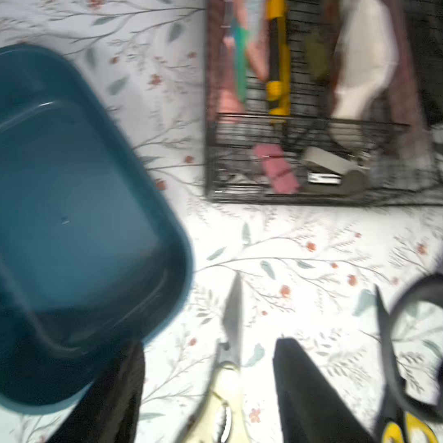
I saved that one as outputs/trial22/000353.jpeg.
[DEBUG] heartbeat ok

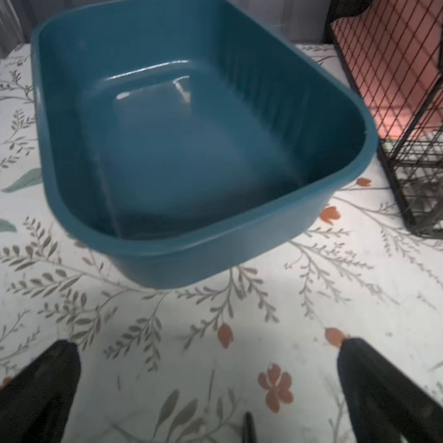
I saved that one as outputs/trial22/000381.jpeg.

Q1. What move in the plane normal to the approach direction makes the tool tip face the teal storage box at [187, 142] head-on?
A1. left by 1.4 centimeters / up by 2.1 centimeters

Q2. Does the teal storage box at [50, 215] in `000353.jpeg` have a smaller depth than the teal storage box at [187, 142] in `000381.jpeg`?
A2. nope

